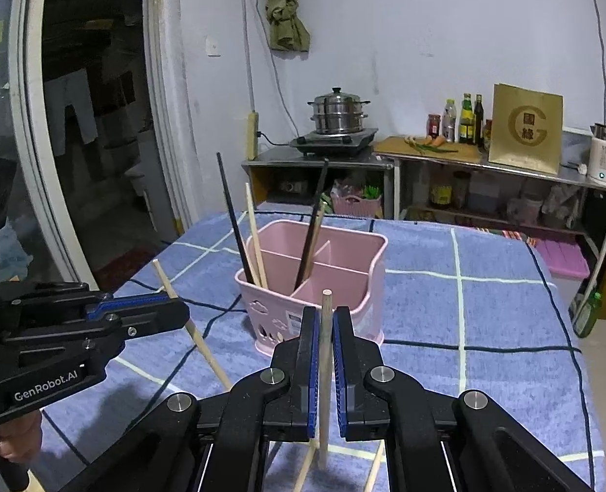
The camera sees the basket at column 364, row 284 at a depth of 29 cm.
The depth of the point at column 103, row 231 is 264 cm.
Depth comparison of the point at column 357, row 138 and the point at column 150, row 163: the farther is the point at column 150, row 163.
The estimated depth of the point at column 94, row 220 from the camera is 273 cm.
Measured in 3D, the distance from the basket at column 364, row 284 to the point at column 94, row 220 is 342 cm.
